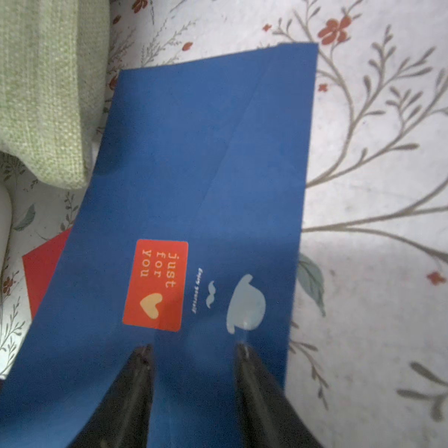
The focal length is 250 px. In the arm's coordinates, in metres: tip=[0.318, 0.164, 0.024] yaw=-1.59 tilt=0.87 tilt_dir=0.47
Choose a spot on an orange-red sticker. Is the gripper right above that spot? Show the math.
Orange-red sticker: at (156, 286)
Where the gripper would land: (208, 356)
Error right in the image ≈ -0.028 m
Error up in the image ≈ 0.026 m
Image right, in the arm's axes = (cos(yaw), sin(yaw)) = (cos(-1.59), sin(-1.59)) = (-0.019, -1.000)
Image up, in the arm's axes = (-sin(yaw), cos(yaw)) = (1.000, -0.019)
Move = error right × image right + error up × image up = -0.028 × (-0.019, -1.000) + 0.026 × (1.000, -0.019) = (0.027, 0.028) m
Goal = tip + move = (0.318, 0.164) + (0.027, 0.028) = (0.345, 0.192) m
Distance to move = √(0.027² + 0.028²) = 0.039 m
Lined up (within 0.02 m)? 0.039 ≥ 0.02, so no
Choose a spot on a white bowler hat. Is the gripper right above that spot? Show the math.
White bowler hat: at (246, 305)
Where the gripper would land: (208, 356)
Error right in the image ≈ 0.017 m
Error up in the image ≈ 0.019 m
Image right, in the arm's axes = (cos(yaw), sin(yaw)) = (cos(-1.59), sin(-1.59)) = (-0.019, -1.000)
Image up, in the arm's axes = (-sin(yaw), cos(yaw)) = (1.000, -0.019)
Move = error right × image right + error up × image up = 0.017 × (-0.019, -1.000) + 0.019 × (1.000, -0.019) = (0.019, -0.017) m
Goal = tip + move = (0.318, 0.164) + (0.019, -0.017) = (0.337, 0.147) m
Distance to move = √(0.019² + (-0.017)²) = 0.025 m
Lined up (within 0.02 m)? 0.025 ≥ 0.02, so no
